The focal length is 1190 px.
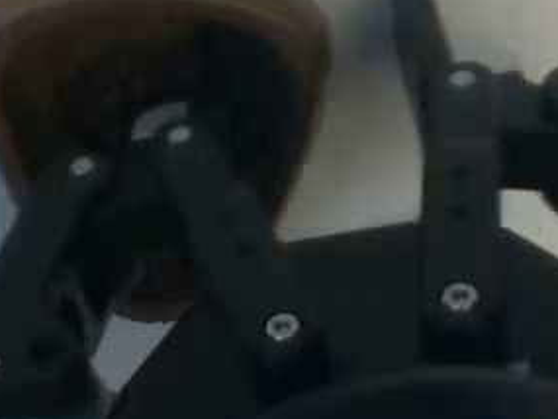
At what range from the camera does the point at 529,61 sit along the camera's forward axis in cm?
27.1

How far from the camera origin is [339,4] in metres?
0.259

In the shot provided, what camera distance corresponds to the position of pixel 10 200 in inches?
11.14

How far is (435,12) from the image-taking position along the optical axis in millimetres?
246

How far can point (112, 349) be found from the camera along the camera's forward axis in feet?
1.060

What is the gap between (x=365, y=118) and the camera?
0.276 meters

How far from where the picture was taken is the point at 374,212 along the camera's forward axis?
0.292 meters
